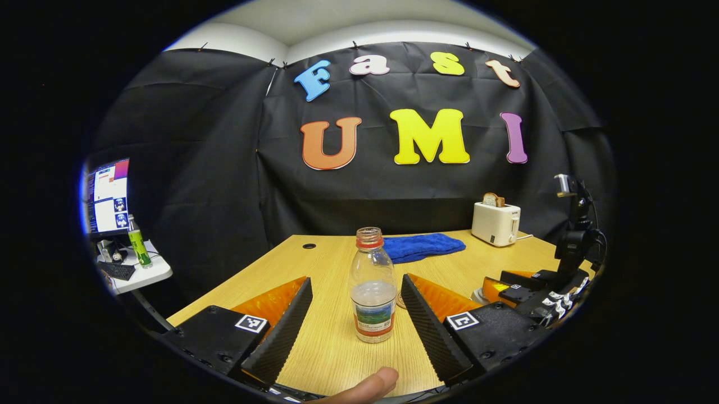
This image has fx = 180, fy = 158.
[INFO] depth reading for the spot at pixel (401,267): 43.0 centimetres.
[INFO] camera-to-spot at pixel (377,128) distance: 67.6 centimetres.
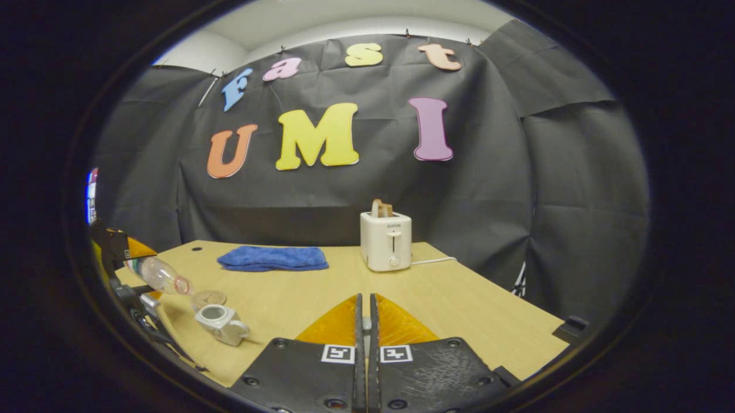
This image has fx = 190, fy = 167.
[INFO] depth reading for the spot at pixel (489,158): 58.7 centimetres.
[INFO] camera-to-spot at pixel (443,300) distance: 32.2 centimetres.
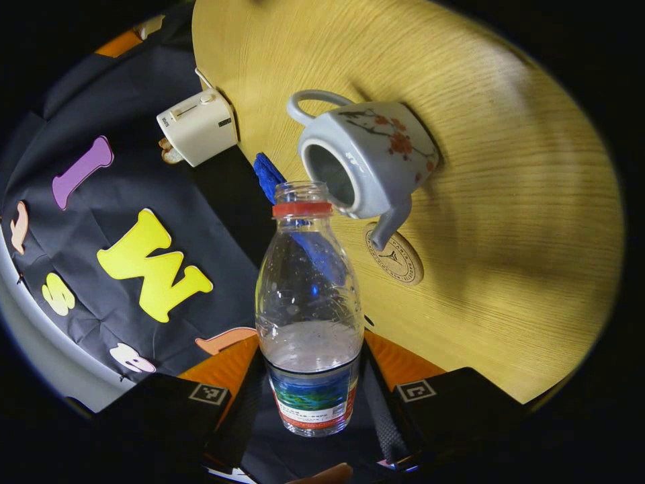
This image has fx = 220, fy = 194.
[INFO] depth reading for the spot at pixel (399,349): 10.1 centimetres.
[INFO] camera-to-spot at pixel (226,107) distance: 30.6 centimetres.
